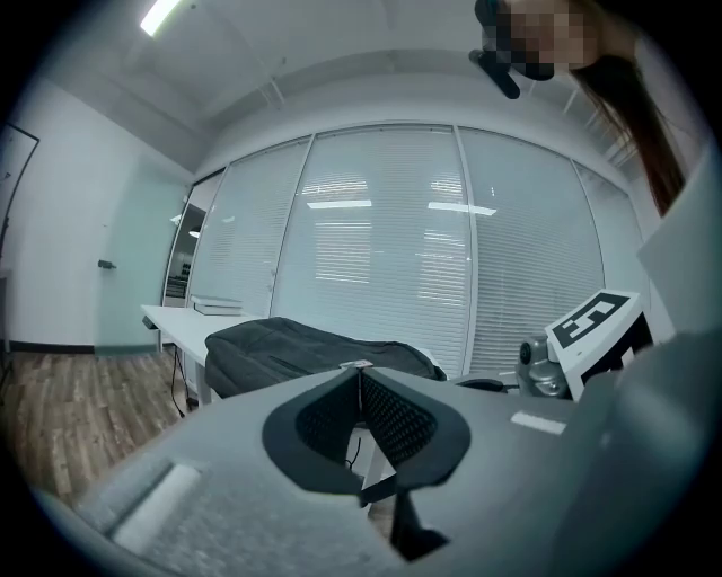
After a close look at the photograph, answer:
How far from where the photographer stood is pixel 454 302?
777 millimetres

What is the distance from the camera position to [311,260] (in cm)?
97.4

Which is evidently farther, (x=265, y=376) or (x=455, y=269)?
(x=455, y=269)

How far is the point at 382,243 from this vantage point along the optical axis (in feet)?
2.945

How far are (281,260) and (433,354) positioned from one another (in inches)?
40.44

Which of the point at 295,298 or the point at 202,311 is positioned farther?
the point at 295,298

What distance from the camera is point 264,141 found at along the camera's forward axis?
4.291ft

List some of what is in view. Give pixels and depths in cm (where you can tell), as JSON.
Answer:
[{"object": "dark bag", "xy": [296, 344], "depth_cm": 36.6}, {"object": "white bench", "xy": [170, 321]}, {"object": "marker cube", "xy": [598, 326]}, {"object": "ceiling strip light", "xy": [159, 15]}]

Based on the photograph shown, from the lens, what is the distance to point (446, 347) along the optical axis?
75.3cm

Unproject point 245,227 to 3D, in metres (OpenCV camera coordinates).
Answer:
(-0.908, -0.478, 1.158)

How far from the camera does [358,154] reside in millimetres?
1035

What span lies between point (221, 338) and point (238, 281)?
3.537ft

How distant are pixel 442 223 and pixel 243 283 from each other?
52.66 inches

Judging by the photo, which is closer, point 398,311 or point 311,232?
point 398,311

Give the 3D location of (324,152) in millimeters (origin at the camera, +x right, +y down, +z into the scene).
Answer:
(-279, -1052, 1108)

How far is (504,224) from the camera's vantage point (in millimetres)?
761

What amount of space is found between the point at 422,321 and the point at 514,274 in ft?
1.883

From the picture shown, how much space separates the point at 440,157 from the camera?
904 millimetres
